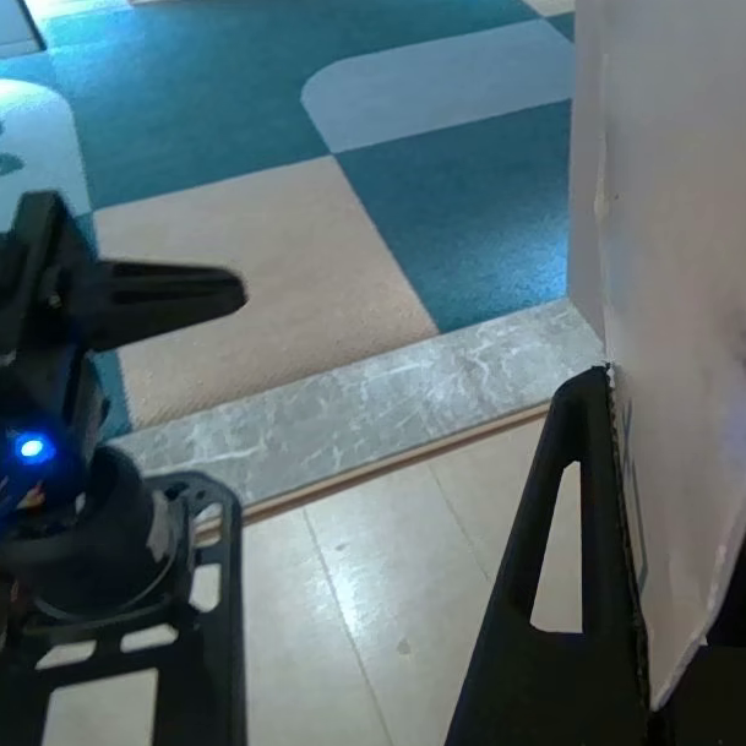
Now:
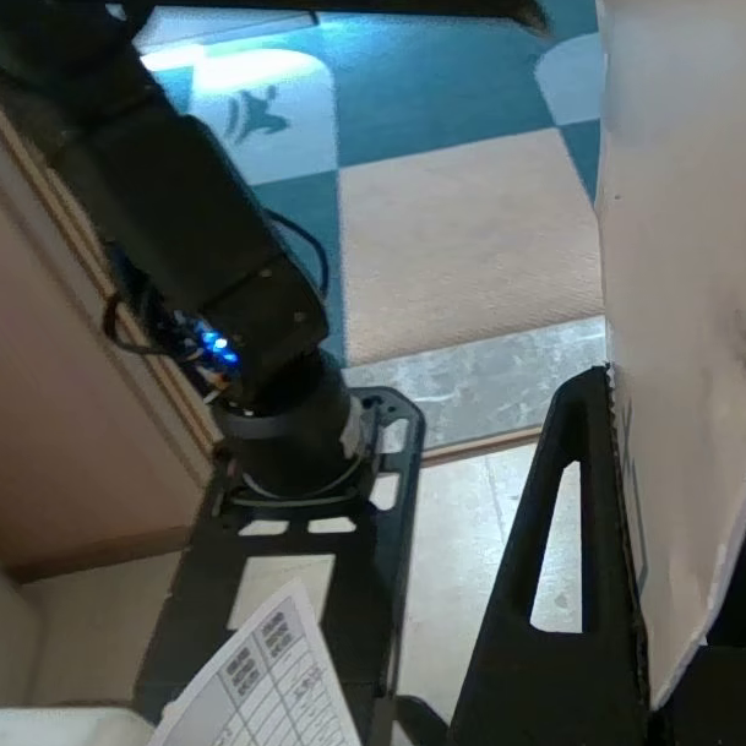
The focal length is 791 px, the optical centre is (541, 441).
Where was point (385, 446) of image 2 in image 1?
[198, 539]
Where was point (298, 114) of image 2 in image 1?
[33, 151]
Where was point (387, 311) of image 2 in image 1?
[172, 365]
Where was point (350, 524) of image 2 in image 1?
[171, 633]
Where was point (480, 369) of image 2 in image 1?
[284, 417]
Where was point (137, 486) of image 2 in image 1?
out of view
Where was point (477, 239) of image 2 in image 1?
[261, 278]
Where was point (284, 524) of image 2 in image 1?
[90, 646]
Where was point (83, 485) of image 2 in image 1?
out of view
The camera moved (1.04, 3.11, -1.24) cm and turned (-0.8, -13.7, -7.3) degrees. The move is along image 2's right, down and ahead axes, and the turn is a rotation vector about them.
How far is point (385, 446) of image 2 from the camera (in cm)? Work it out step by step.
Same point in image 1: (198, 539)
Lens distortion: small
Without the rotation = (198, 539) rotated by (0.8, 13.7, 7.3) degrees = (397, 492)
Disparity in y = 492 − 446 = 46 px
Pixels from centre = 492 − 441 = 51 px
Depth = (focal length × move down − pixels from centre × move ahead) ÷ disparity = (791 × 3.11 − 51 × (-1.24)) ÷ 46 = (2460.01 − (-63.24)) ÷ 46 = 2523.25 ÷ 46 = 54.9 cm
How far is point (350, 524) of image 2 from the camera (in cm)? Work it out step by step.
Same point in image 1: (171, 633)
Lens distortion: small
Without the rotation = (171, 633) rotated by (0.8, 13.7, 7.3) degrees = (364, 574)
Disparity in y = 574 − 524 = 50 px
Pixels from centre = 574 − 441 = 133 px
Depth = (focal length × move down − pixels from centre × move ahead) ÷ disparity = (791 × 3.11 − 133 × (-1.24)) ÷ 50 = (2460.01 − (-164.92)) ÷ 50 = 2624.93 ÷ 50 = 52.5 cm
